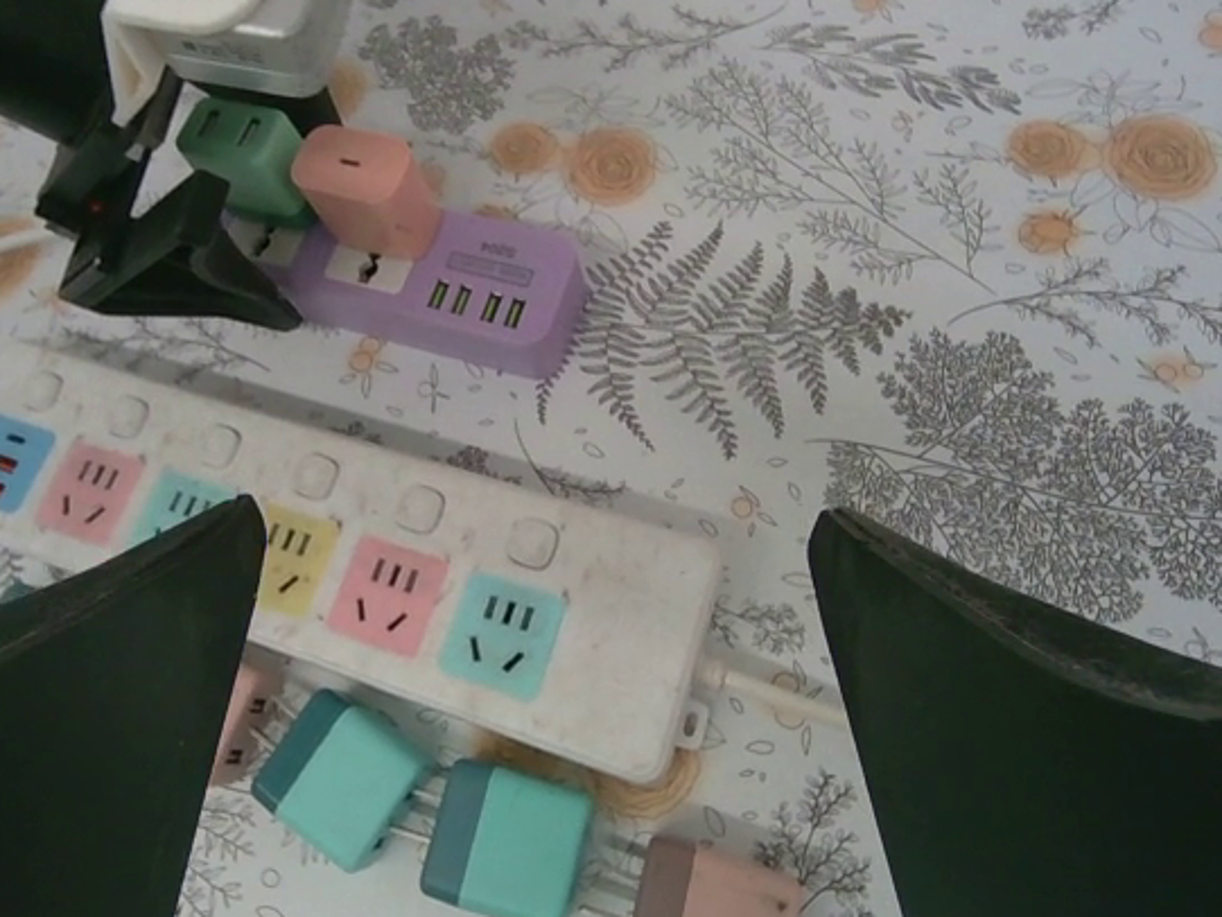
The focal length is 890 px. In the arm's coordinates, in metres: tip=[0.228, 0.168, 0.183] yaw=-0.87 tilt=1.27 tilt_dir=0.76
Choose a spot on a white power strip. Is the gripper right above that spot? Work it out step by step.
White power strip: at (527, 615)
Going straight down, the gripper lands at: (616, 644)
Error right in the image ≈ -0.028 m
Error up in the image ≈ 0.010 m
Image right, in the arm's axes = (cos(yaw), sin(yaw)) = (cos(-0.87), sin(-0.87)) = (0.645, -0.764)
Image up, in the arm's axes = (-sin(yaw), cos(yaw)) = (0.764, 0.645)
Move = error right × image right + error up × image up = -0.028 × (0.645, -0.764) + 0.010 × (0.764, 0.645) = (-0.010, 0.028) m
Target = tip + move = (0.228, 0.168) + (-0.010, 0.028) = (0.218, 0.196) m
Length of the move = √((-0.010)² + 0.028²) = 0.030 m
Lined up (within 0.02 m)? 0.030 ≥ 0.02, so no
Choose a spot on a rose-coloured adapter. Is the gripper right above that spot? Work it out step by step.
Rose-coloured adapter: at (362, 181)
Going straight down, the gripper lands at: (616, 644)
Error right in the image ≈ -0.080 m
Error up in the image ≈ 0.153 m
Image right, in the arm's axes = (cos(yaw), sin(yaw)) = (cos(-0.87), sin(-0.87)) = (0.645, -0.764)
Image up, in the arm's axes = (-sin(yaw), cos(yaw)) = (0.764, 0.645)
Move = error right × image right + error up × image up = -0.080 × (0.645, -0.764) + 0.153 × (0.764, 0.645) = (0.065, 0.160) m
Target = tip + move = (0.228, 0.168) + (0.065, 0.160) = (0.293, 0.328) m
Length of the move = √(0.065² + 0.160²) = 0.173 m
Lined up (within 0.02 m)? 0.173 ≥ 0.02, so no
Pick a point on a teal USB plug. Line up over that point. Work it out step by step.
Teal USB plug: at (247, 143)
Going straight down, the gripper lands at: (616, 644)
Error right in the image ≈ -0.124 m
Error up in the image ≈ 0.171 m
Image right, in the arm's axes = (cos(yaw), sin(yaw)) = (cos(-0.87), sin(-0.87)) = (0.645, -0.764)
Image up, in the arm's axes = (-sin(yaw), cos(yaw)) = (0.764, 0.645)
Move = error right × image right + error up × image up = -0.124 × (0.645, -0.764) + 0.171 × (0.764, 0.645) = (0.051, 0.205) m
Target = tip + move = (0.228, 0.168) + (0.051, 0.205) = (0.279, 0.373) m
Length of the move = √(0.051² + 0.205²) = 0.211 m
Lined up before moving (within 0.02 m)? 0.211 ≥ 0.02, so no
